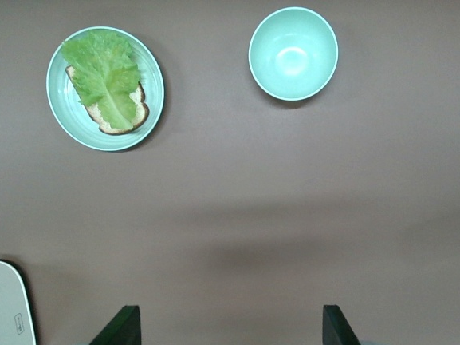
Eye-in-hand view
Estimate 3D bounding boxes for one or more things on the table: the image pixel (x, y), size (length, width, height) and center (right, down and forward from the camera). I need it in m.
mint green bowl: [293, 53], [0.130, 0.129, 0.049], [0.098, -0.183, 0.501] m
mint green plate: [63, 99], [0.197, 0.195, 0.023], [-0.209, -0.139, 0.551] m

